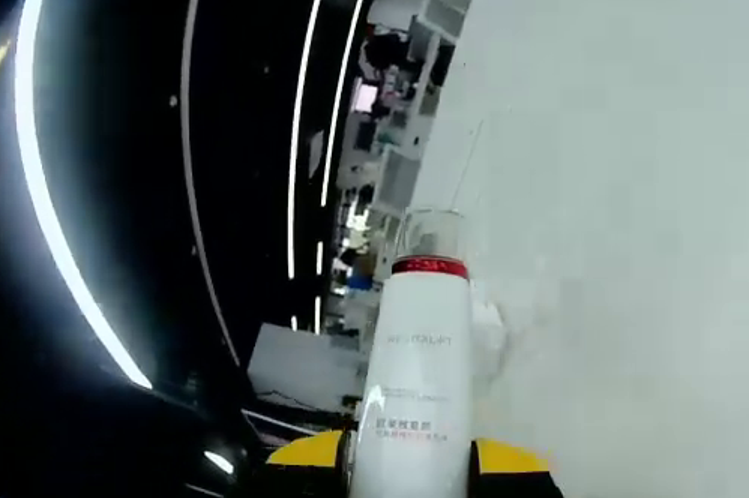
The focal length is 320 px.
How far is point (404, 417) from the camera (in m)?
0.09
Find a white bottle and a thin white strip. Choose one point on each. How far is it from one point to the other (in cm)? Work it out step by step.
White bottle: pixel (410, 470), depth ≈ 8.4 cm
Thin white strip: pixel (339, 102), depth ≈ 474.3 cm
Difference in the image plane ≈ 362.3 cm
Depth difference = 474.3 - 8.4 = 465.9 cm
Total distance = √(difference in the image plane² + depth difference²) = √(362.3² + 465.9²) = 590.2 cm
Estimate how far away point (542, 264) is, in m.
0.19
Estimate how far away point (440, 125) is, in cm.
68.2
